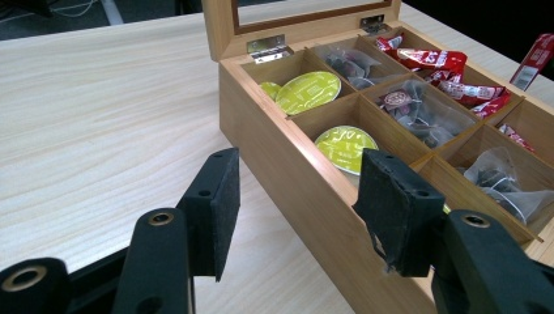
point (170, 202) distance from lens (metres): 0.219
Euclidean distance point (170, 202) to point (418, 96) (metres): 0.220
lens-to-point (273, 217) distance (metres): 0.223
point (306, 221) distance to camera (metres): 0.196
further back: point (418, 96) or point (143, 79): point (143, 79)
camera-to-point (459, 107) distance (metres): 0.224
point (238, 41) camera distance (metres): 0.225
point-to-point distance point (143, 79)–point (273, 217) (metres): 0.214
